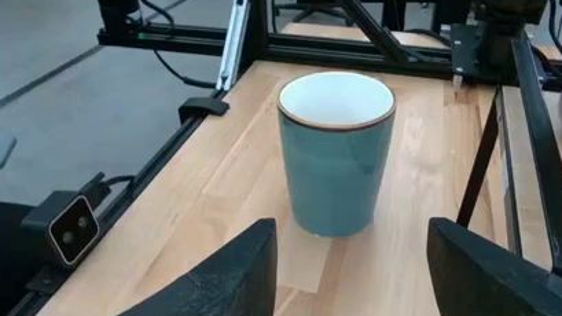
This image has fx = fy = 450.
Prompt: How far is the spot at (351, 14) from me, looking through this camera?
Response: 0.62 m

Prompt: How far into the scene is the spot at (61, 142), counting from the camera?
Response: 1.88 m

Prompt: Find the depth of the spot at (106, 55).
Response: 2.59 m

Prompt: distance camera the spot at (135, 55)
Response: 2.59 m

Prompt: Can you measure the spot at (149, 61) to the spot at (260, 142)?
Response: 2.20 m

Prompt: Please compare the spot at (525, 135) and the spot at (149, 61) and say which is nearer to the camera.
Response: the spot at (525, 135)

